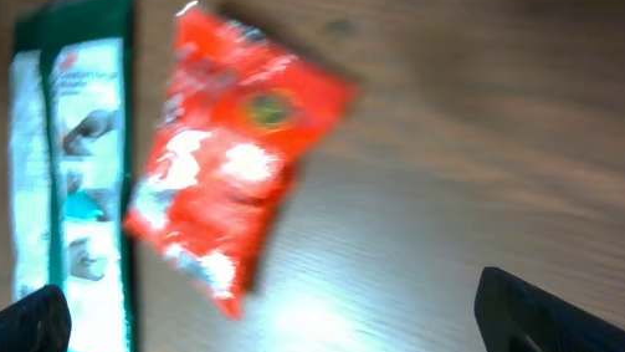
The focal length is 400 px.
<question>how far ahead of the gripper tips is the packet located at 254,103 along its axis
[centimeters] Digits only.</question>
<answer>15.2</answer>
<question>For the packet located at 254,103, give the up-or-down offset from the gripper's boresight in the wrist image. [centimeters] Digits only. Count up as positive.</question>
<answer>0.7</answer>
<question>How far is the packet located at 254,103 displaced sideways from the gripper fingers? [centimeters] Digits only. Use signs: + is left.</question>
<answer>0.6</answer>
